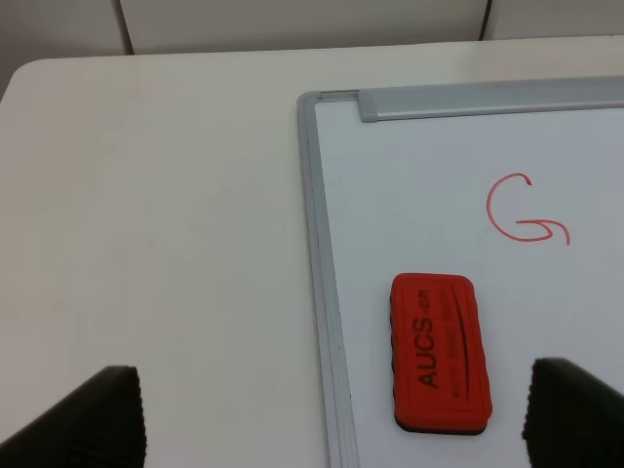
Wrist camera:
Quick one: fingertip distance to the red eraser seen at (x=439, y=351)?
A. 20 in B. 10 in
B. 10 in
